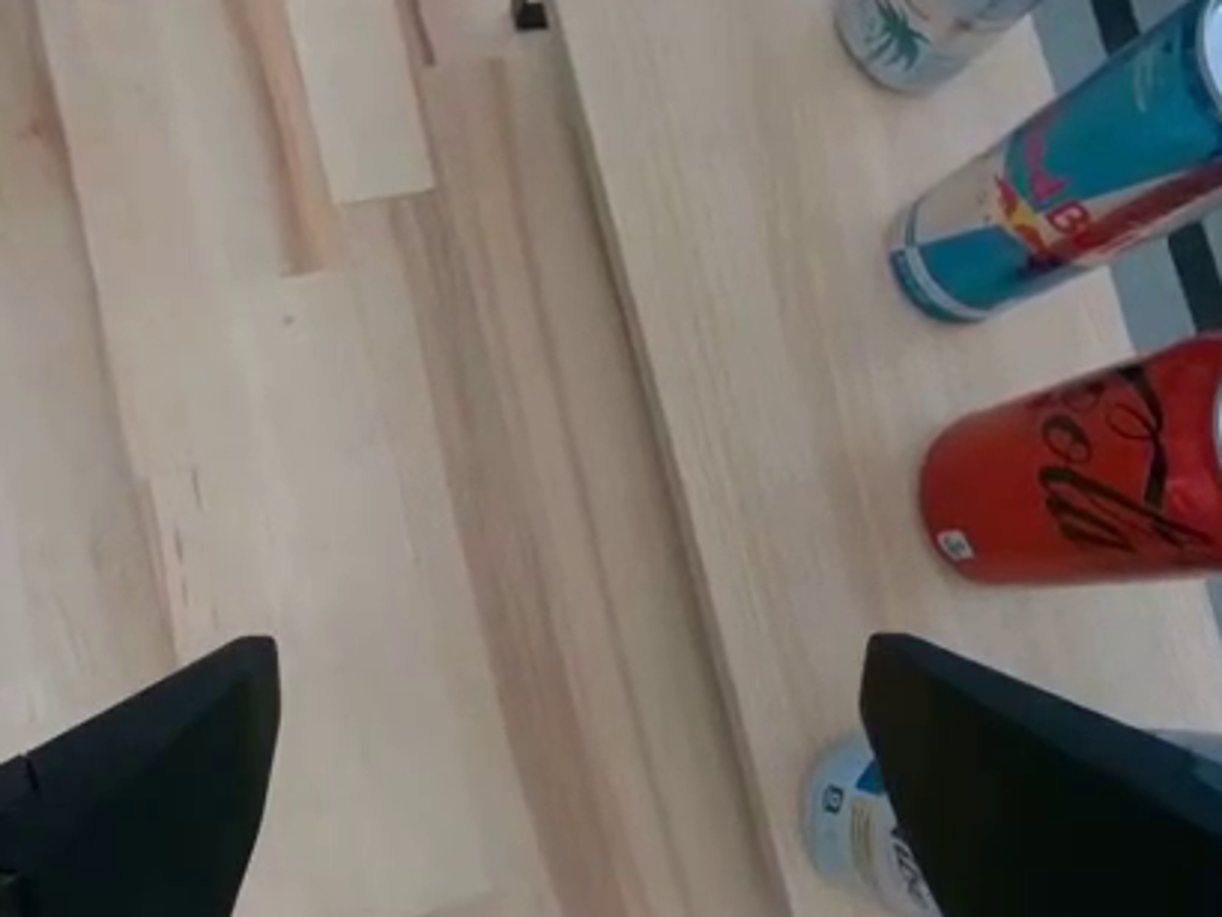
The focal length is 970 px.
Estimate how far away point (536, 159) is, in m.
0.393
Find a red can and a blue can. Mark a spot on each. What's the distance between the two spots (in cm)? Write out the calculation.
Red can: at (1160, 452), depth ≈ 24.5 cm
Blue can: at (1124, 126), depth ≈ 25.6 cm
Gap in the image plane ≈ 8.8 cm
Depth gap = 25.6 - 24.5 = 1.1 cm
Straight-line distance = sqrt(gap in the image plane^2 + depth gap^2) = sqrt(8.8^2 + 1.1^2) = 8.9 cm
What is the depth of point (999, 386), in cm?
36.4
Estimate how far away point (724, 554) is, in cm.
34.0
